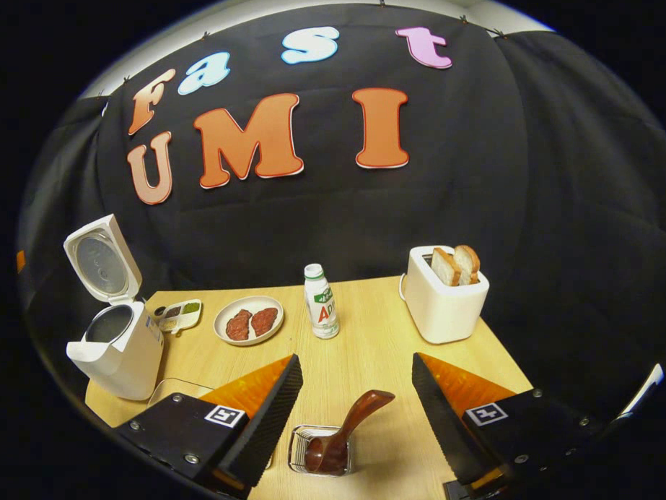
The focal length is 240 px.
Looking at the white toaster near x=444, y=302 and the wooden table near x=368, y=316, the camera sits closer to the white toaster.
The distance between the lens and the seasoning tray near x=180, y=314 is 614 millimetres.
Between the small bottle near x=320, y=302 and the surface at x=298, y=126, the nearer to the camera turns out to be the small bottle near x=320, y=302.
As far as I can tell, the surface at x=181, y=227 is 765 millimetres from the camera.
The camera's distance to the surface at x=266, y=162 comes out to 655 millimetres.
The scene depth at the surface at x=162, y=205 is 721 millimetres.
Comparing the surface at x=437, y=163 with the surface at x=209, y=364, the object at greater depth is the surface at x=437, y=163.
